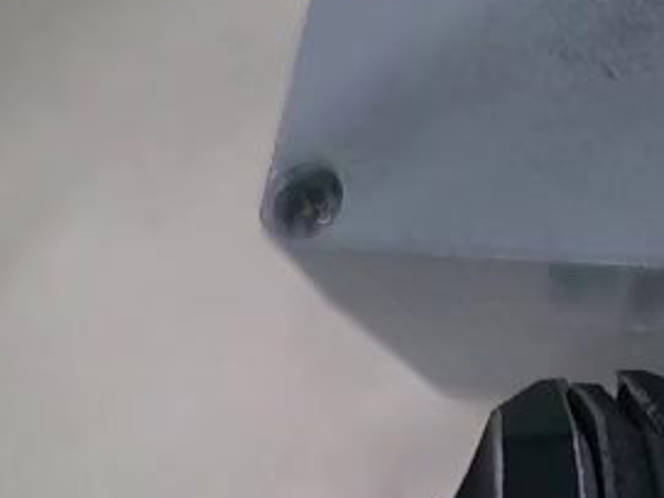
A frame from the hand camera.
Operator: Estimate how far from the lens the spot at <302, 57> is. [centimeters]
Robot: About 9.4 centimeters.
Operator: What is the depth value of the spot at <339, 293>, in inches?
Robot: About 3.8 inches.
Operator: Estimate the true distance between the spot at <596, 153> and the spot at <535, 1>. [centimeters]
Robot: About 1.7 centimeters.
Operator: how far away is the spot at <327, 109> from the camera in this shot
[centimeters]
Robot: About 9.1 centimeters.
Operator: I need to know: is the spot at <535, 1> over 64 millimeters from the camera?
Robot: Yes.
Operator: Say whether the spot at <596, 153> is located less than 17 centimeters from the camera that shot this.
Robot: Yes.
